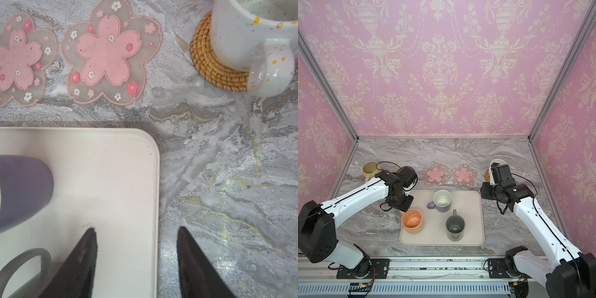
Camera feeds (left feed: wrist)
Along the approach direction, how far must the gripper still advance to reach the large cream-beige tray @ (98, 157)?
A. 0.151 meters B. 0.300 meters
A. 0.151 meters
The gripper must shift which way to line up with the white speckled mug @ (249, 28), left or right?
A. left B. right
B. right
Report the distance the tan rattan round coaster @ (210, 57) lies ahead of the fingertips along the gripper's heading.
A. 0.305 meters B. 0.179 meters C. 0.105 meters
B. 0.179 meters
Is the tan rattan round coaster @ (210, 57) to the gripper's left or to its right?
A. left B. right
B. right
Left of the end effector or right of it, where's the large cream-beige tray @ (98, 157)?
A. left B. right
A. left
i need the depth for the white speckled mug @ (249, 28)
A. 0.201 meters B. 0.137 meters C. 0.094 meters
B. 0.137 meters
